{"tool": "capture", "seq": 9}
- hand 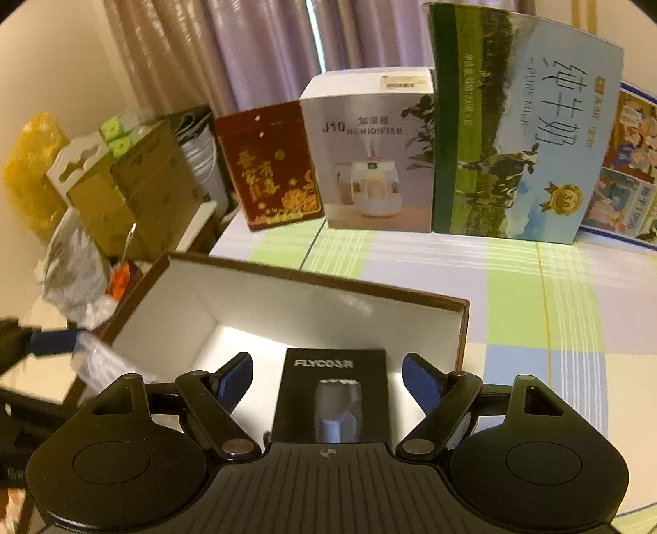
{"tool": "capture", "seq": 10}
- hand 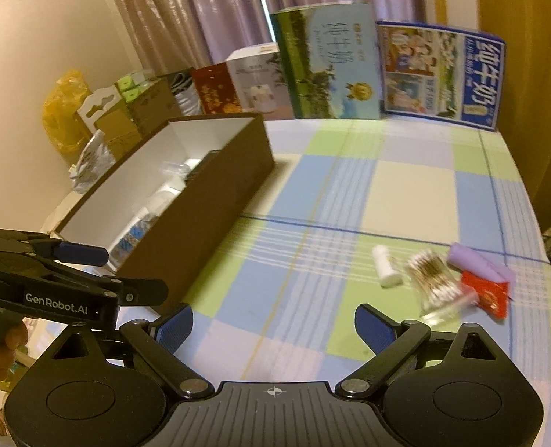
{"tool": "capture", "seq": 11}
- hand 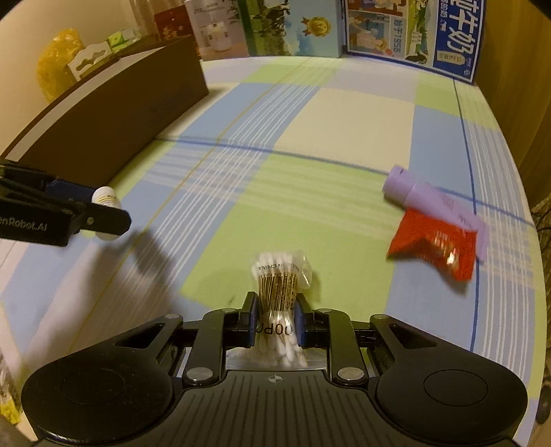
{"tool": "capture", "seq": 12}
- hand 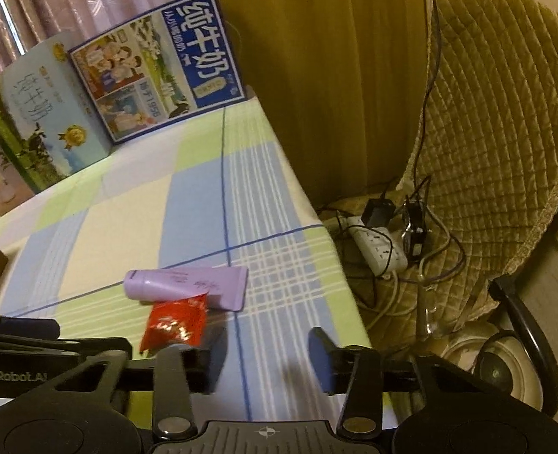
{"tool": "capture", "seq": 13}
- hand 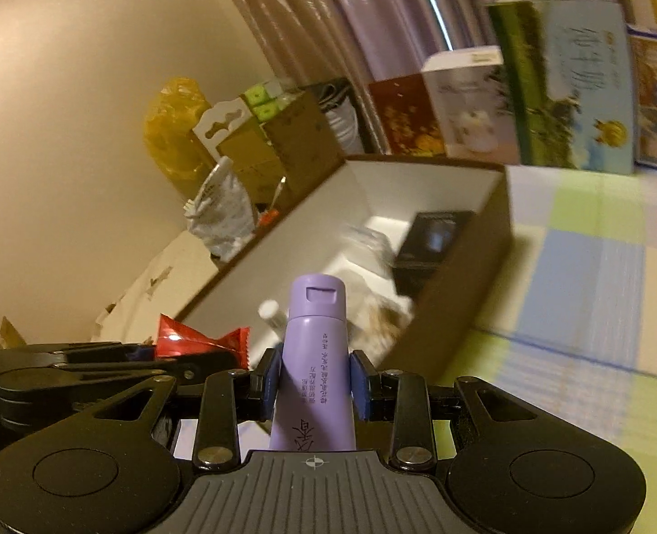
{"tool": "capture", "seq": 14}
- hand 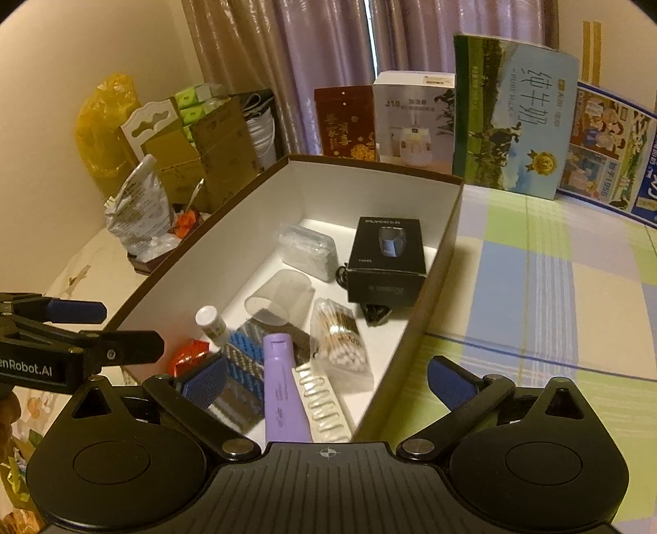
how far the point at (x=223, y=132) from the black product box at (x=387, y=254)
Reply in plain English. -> Just about 103.2 cm.
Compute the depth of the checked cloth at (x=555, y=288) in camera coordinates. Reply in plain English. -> 31.8 cm.
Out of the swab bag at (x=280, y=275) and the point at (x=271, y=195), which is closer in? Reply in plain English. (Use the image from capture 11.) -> The swab bag at (x=280, y=275) is nearer.
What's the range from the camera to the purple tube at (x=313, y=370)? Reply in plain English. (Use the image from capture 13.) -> 12.5 cm.
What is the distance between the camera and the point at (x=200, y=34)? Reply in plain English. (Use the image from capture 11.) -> I'd estimate 44.7 cm.
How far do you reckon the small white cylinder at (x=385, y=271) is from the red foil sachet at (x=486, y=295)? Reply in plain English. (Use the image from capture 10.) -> 12.7 cm
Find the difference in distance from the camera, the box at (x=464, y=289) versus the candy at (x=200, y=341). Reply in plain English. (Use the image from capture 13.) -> That's about 9.9 cm.
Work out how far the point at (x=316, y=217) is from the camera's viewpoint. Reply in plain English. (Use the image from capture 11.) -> It's 21.1 cm away.
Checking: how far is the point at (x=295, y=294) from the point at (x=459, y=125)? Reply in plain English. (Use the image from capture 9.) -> The distance is about 21.7 cm.
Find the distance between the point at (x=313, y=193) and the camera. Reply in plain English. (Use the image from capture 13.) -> Maybe 45.0 cm.
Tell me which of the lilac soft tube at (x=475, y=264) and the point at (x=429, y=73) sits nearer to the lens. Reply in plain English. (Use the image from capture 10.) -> the lilac soft tube at (x=475, y=264)
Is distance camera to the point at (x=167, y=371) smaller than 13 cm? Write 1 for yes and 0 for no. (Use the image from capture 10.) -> 1
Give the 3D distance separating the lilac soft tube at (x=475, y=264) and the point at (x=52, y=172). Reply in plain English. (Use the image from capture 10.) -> ~192.8 cm
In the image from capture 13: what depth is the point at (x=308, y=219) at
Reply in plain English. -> That's 45.5 cm.
